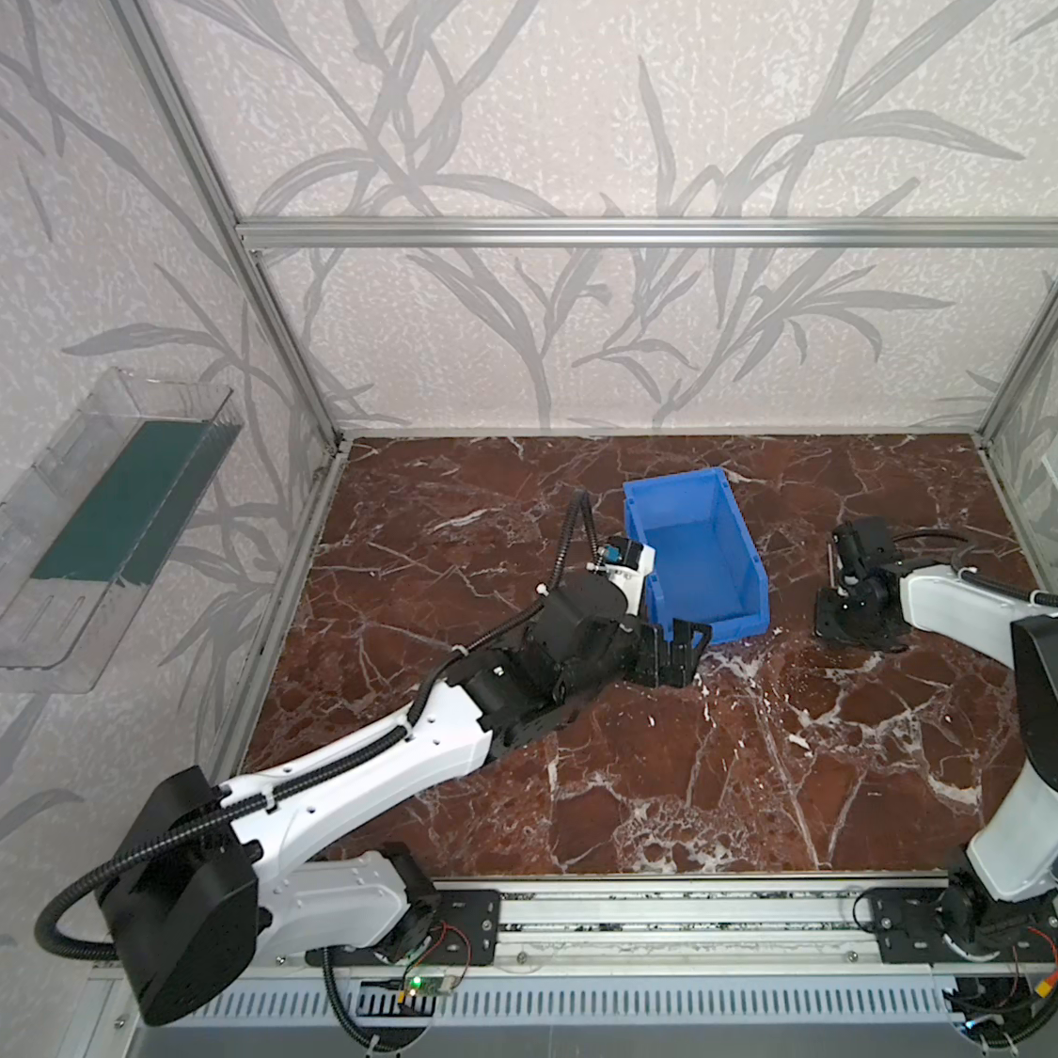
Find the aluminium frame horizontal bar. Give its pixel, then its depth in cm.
(1034, 232), 95.6 cm
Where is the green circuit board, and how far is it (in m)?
(432, 985), 0.713 m
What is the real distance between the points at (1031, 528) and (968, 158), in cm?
60.4
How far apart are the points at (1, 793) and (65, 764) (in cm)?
7.2
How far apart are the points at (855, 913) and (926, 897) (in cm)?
8.8
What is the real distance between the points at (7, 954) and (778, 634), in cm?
88.8
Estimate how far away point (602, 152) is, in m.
0.902
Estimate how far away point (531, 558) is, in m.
1.079
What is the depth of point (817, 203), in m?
0.960
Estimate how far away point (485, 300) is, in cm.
107.3
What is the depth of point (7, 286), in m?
0.634
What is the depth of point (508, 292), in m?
1.060
